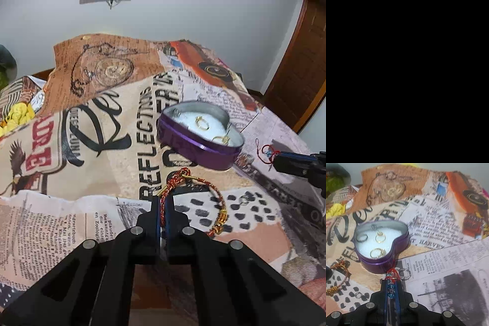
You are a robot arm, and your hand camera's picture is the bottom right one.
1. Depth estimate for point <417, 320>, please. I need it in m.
Depth: 0.06 m.
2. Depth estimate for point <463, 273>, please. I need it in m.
Depth: 0.16 m.
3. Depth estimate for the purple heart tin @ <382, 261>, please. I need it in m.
Depth: 0.15 m.
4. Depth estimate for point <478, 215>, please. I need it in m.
Depth: 0.40 m.
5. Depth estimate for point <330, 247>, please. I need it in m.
Depth: 0.23 m.
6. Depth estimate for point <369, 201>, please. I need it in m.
Depth: 0.50 m.
